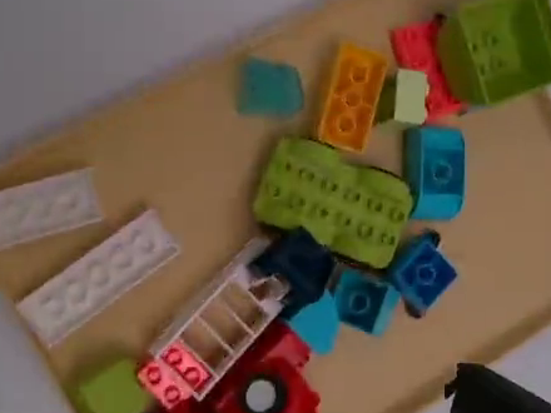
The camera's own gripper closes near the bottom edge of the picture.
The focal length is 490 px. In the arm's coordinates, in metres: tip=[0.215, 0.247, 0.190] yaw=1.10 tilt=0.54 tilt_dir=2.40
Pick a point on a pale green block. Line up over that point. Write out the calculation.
Pale green block: pixel (402, 99)
Spot straight below the gripper: (160, 293)
Gap right in the image ≈ 0.153 m
Gap up in the image ≈ 0.124 m
Image right, in the arm's axes = (cos(yaw), sin(yaw)) = (cos(1.10), sin(1.10)) = (0.454, 0.891)
Image up, in the arm's axes = (-sin(yaw), cos(yaw)) = (-0.891, 0.454)
Move = gap right · image right + gap up · image up = 0.153 · (0.454, 0.891) + 0.124 · (-0.891, 0.454) = (-0.041, 0.193) m
Goal = tip + move = (0.215, 0.247) + (-0.041, 0.193) = (0.174, 0.440) m
Distance to move = √((-0.041)² + 0.193²) = 0.197 m
Lined up before moving (within 0.02 m)? 0.197 ≥ 0.02, so no
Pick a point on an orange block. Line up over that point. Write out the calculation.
Orange block: pixel (358, 73)
Spot straight below the gripper: (160, 293)
Gap right in the image ≈ 0.127 m
Gap up in the image ≈ 0.142 m
Image right, in the arm's axes = (cos(yaw), sin(yaw)) = (cos(1.10), sin(1.10)) = (0.454, 0.891)
Image up, in the arm's axes = (-sin(yaw), cos(yaw)) = (-0.891, 0.454)
Move = gap right · image right + gap up · image up = 0.127 · (0.454, 0.891) + 0.142 · (-0.891, 0.454) = (-0.069, 0.178) m
Goal = tip + move = (0.215, 0.247) + (-0.069, 0.178) = (0.146, 0.425) m
Distance to move = √((-0.069)² + 0.178²) = 0.191 m
Lined up before moving (within 0.02 m)? 0.191 ≥ 0.02, so no
